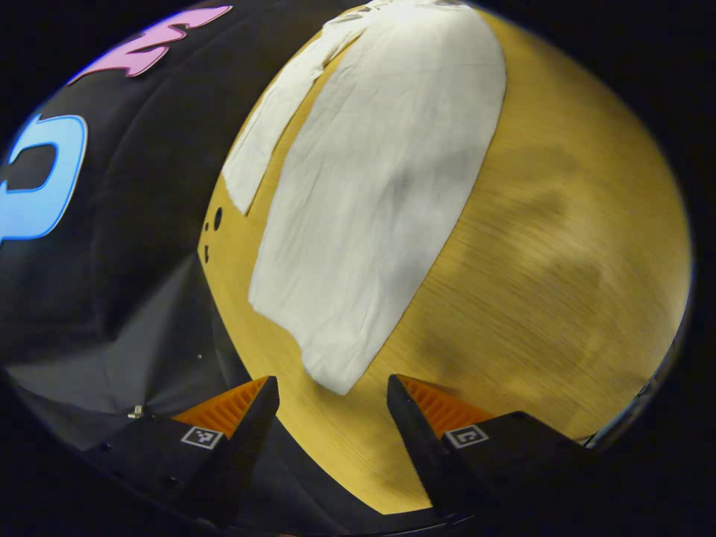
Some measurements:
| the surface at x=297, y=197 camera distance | 0.224 meters. |
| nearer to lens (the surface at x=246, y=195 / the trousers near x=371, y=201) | The trousers near x=371, y=201. |
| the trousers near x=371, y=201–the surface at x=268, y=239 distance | 0.141 meters. |
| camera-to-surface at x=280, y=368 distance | 0.216 meters. |
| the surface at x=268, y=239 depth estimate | 0.252 meters. |
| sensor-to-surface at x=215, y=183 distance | 0.486 meters. |
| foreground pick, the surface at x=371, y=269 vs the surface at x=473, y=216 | The surface at x=473, y=216. |
